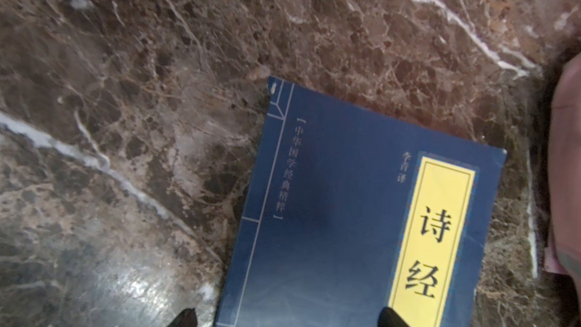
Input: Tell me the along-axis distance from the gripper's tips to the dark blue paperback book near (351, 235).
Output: 0.042 m from the fingertips.
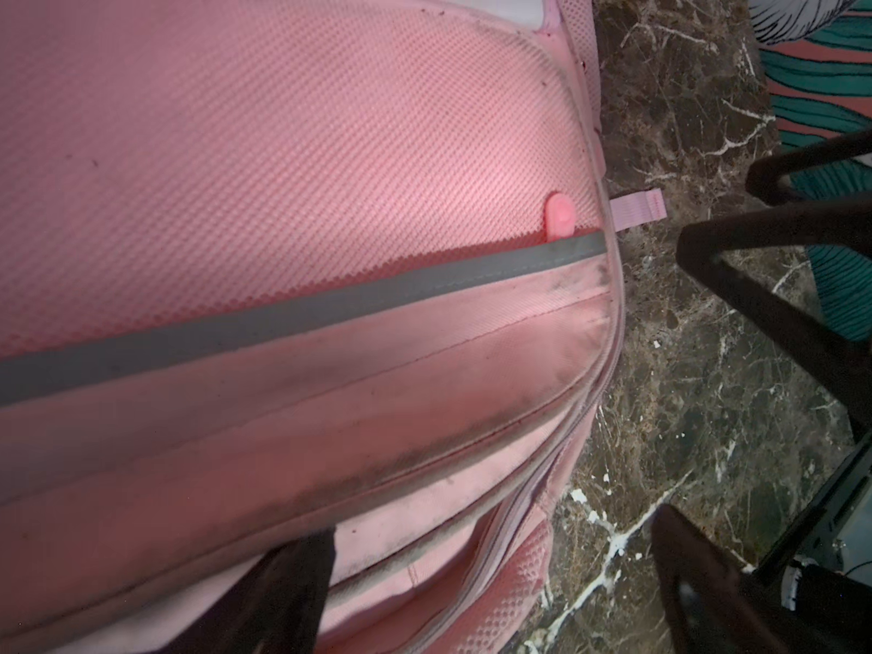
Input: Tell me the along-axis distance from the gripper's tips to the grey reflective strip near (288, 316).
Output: 0.024 m from the fingertips.
